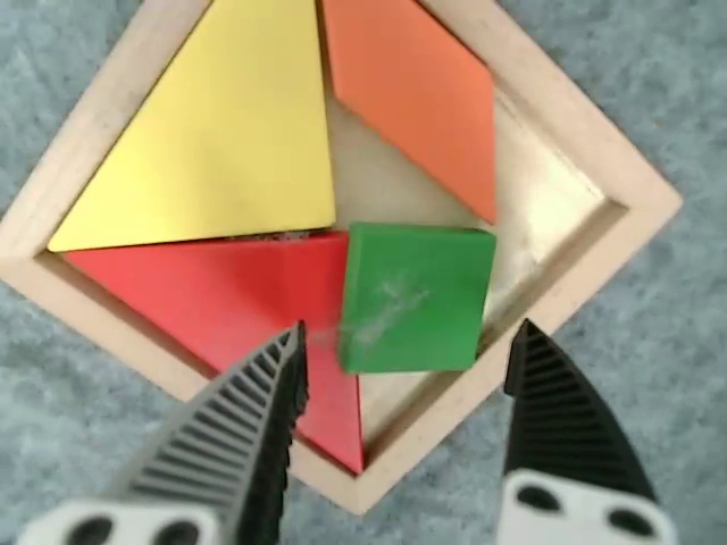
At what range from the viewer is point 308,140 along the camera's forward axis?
117mm

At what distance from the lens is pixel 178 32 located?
0.111 m

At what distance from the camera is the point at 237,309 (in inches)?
5.16

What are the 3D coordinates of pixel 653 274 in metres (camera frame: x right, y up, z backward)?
(0.073, 0.000, -0.130)

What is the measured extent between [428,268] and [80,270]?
0.087 m

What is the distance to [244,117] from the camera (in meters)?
0.116

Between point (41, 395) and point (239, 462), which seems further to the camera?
point (41, 395)

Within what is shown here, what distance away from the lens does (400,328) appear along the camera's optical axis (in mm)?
127

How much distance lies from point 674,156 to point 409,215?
63mm

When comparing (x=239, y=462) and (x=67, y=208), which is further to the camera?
(x=67, y=208)

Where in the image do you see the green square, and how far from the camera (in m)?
(415, 298), 0.124 m

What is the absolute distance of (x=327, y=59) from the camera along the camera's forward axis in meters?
0.114

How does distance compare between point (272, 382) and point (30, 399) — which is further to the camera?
point (30, 399)

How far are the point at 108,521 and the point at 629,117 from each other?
12.8 centimetres

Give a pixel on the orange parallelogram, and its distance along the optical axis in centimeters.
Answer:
[415,98], 11.4 centimeters

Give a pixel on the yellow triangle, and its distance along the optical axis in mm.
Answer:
(217, 136), 117 mm

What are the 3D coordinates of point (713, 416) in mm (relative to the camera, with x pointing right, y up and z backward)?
(98, -39, -144)

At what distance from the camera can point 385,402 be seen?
144mm

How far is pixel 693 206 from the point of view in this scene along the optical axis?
0.124 m

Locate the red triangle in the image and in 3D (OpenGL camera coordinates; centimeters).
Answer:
(217, 298), at (-3.7, -0.6, -13.0)

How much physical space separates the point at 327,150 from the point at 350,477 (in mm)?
92
